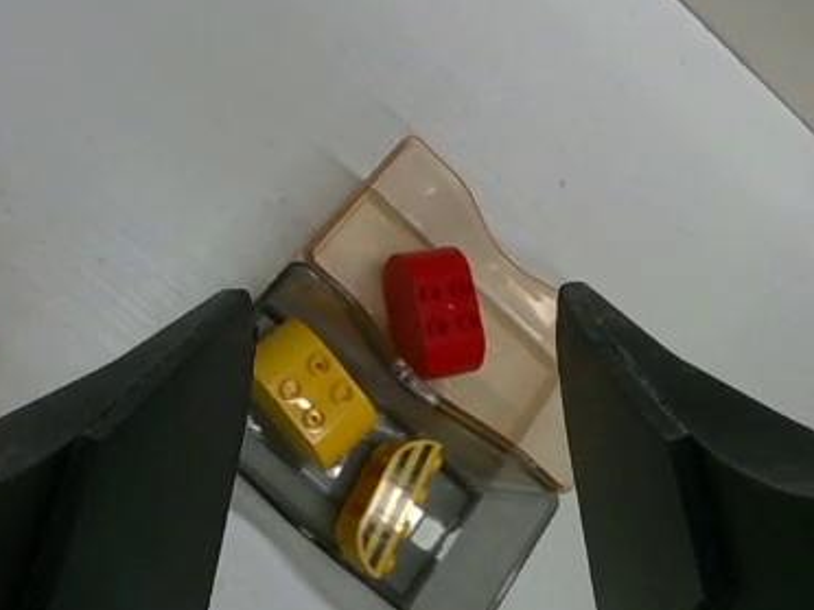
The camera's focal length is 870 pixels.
Prompt: Counting pixel rows from the top of the image, which of the yellow lego brick located at <307, 394> or the red lego located at <427, 285> has the higher row index?
Response: The yellow lego brick.

Prompt: With a dark bar growing down from the image's top, would the yellow lego brick located at <307, 394> stay uncovered longer than the red lego located at <427, 285>?
Response: Yes.

